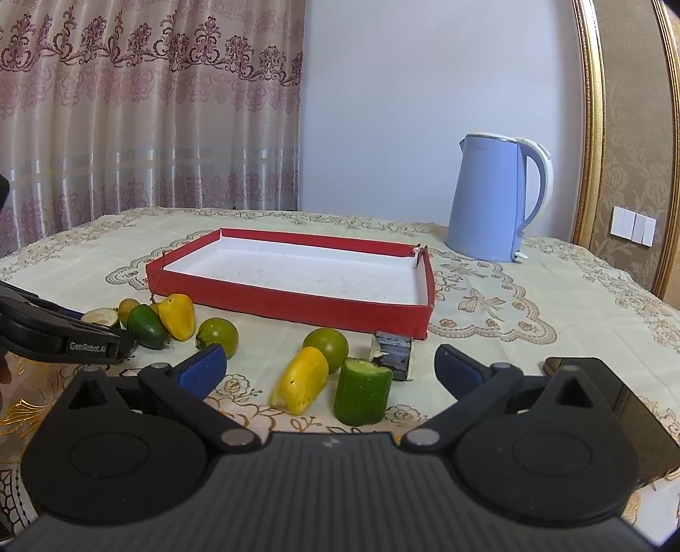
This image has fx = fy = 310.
**Of point (284,84) and point (591,188), which is a longer way from the camera?
A. point (591,188) B. point (284,84)**
B. point (284,84)

**Need depth of point (263,46) from the camera.
A. 0.62 meters B. 2.19 meters C. 1.16 meters**
C. 1.16 meters

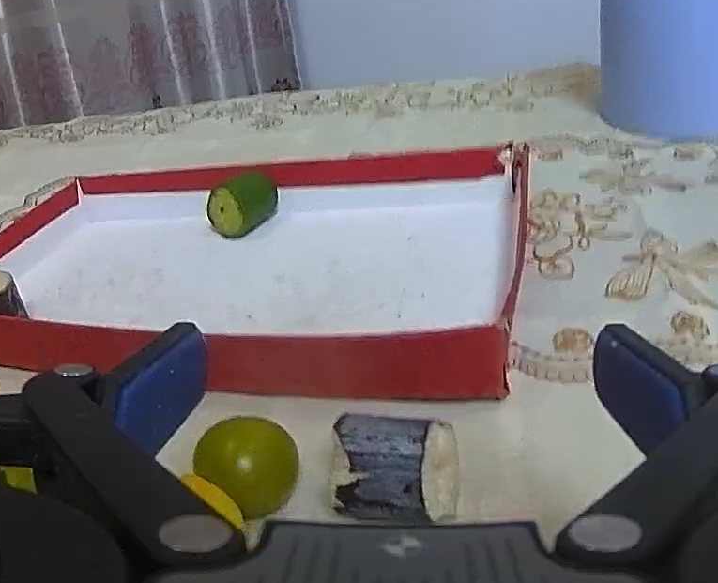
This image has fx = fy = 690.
**Of point (329,219) and point (469,516), which is a longer way from the camera?
A. point (329,219) B. point (469,516)**
A. point (329,219)

**Need depth of point (657,270) from the camera.
A. 0.32 meters B. 0.19 meters C. 0.07 meters D. 0.12 meters**
A. 0.32 meters

